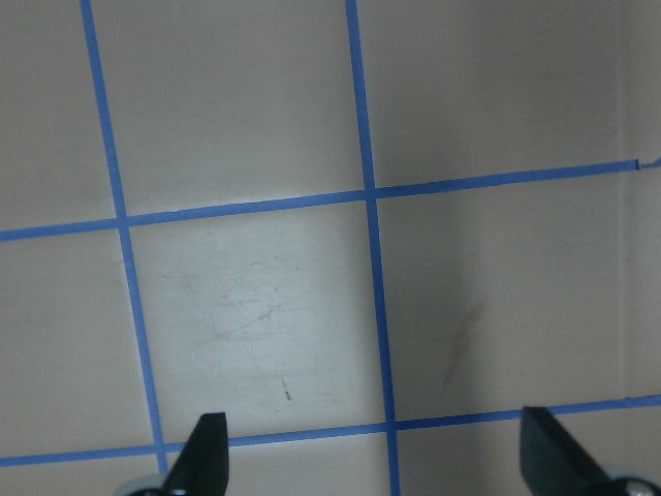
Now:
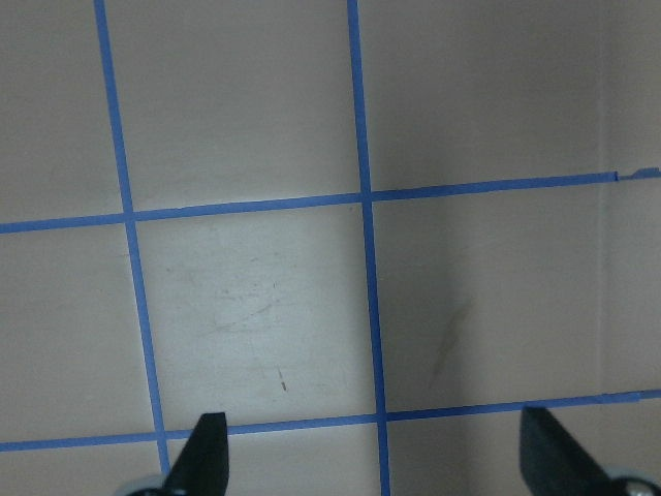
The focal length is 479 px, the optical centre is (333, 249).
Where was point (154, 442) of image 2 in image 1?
[153, 455]
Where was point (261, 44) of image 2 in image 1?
[255, 37]
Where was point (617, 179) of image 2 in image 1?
[638, 167]
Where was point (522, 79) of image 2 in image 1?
[532, 64]
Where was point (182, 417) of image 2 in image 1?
[182, 429]
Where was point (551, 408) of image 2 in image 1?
[571, 414]
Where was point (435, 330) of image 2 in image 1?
[446, 333]
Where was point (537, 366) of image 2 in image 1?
[556, 369]
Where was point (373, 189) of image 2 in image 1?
[377, 186]
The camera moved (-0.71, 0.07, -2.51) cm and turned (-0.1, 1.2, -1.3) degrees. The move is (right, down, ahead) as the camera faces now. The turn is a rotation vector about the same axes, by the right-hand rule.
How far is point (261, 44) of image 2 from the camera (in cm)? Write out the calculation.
Match in image 1: (255, 37)
Lens distortion: small
Corrected for the turn = (255, 37) rotated by (0.1, -1.2, 1.3) degrees = (249, 33)
Shift in x = 249 - 261 = -12 px
Pixels from centre = 249 - 333 = -84 px
Depth = (focal length · move right - pixels from centre · move ahead) / shift = (479 · (-0.71) - (-84) · (-2.51)) / (-12) = (-340.09 - 210.84) / (-12) = -550.93 / (-12) = 45.9 cm
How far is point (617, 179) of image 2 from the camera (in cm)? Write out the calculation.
Match in image 1: (638, 167)
Lens distortion: small
Corrected for the turn = (638, 167) rotated by (0.1, -1.2, 1.3) degrees = (626, 174)
Shift in x = 626 - 617 = 9 px, too small to triangulate
Estimated depth ≈ 48.2 cm
